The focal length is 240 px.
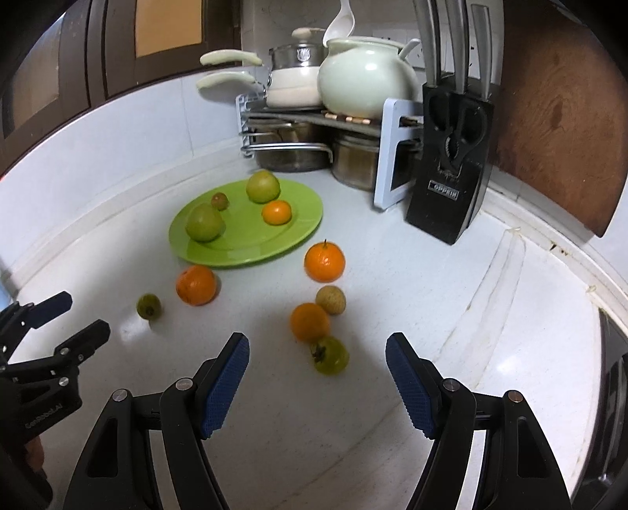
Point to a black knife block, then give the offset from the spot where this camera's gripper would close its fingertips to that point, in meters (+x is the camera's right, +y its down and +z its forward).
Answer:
(451,173), offset (0.165, -0.156, 0.120)

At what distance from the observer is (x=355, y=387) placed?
0.17 meters

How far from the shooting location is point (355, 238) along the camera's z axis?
0.992ft

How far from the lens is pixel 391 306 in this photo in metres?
0.23

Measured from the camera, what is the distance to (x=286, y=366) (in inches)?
7.19

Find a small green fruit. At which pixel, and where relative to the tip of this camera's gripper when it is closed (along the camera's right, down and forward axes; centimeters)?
(148, 306), offset (-16.9, 0.0, 6.6)

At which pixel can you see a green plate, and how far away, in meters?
[298, 232], 0.281 meters

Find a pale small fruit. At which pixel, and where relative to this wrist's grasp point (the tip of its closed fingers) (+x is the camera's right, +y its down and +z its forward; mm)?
(331, 299), offset (10, -11, 77)

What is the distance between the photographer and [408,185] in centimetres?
36.2

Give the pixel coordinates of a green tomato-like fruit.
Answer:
(331, 355)

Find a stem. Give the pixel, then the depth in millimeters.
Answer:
(325,244), 231 millimeters

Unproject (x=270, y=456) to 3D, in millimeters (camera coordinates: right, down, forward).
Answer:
(-33, 130, 129)

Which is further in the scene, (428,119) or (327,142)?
(327,142)

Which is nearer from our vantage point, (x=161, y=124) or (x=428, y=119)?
(x=428, y=119)

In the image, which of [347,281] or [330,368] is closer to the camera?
[330,368]

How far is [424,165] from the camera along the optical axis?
0.27 m

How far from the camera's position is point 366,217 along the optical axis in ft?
1.11

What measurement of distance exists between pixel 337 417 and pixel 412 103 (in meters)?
0.36

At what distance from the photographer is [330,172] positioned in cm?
46.3

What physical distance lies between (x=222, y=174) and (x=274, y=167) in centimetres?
12.5

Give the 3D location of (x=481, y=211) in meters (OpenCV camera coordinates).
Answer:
(0.310, -0.111, 0.373)

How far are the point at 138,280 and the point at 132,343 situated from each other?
0.324 feet

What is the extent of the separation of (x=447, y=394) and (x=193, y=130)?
608mm
